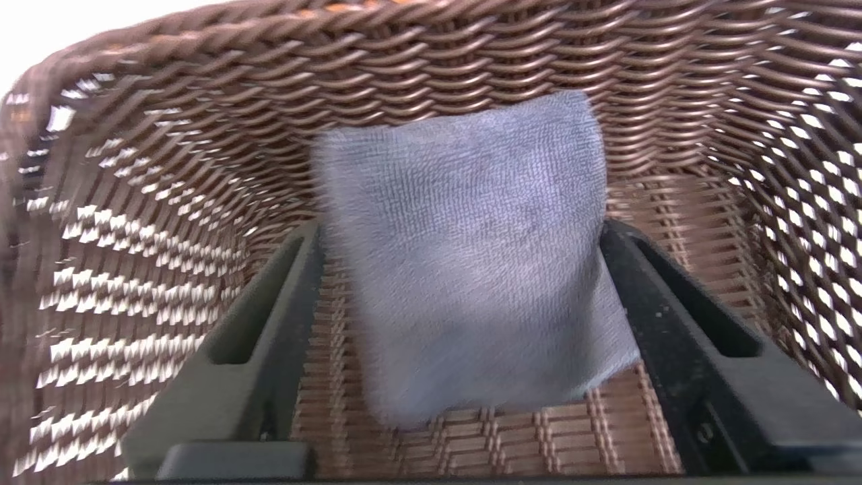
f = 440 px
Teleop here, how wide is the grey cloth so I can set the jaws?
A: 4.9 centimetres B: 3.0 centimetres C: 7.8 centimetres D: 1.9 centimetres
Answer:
C
